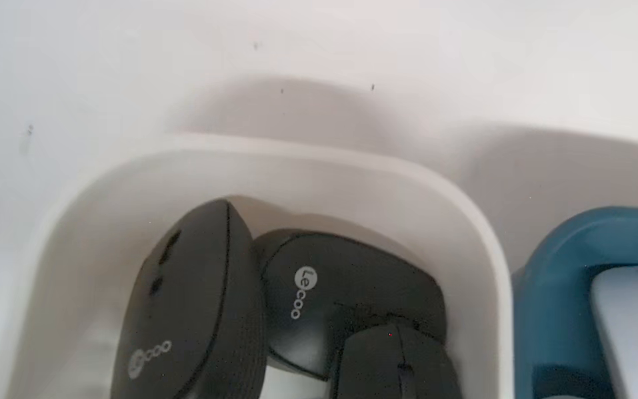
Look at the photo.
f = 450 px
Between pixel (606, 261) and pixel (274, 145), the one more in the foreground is pixel (274, 145).
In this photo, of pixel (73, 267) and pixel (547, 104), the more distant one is pixel (547, 104).
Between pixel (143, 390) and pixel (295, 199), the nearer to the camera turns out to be pixel (143, 390).
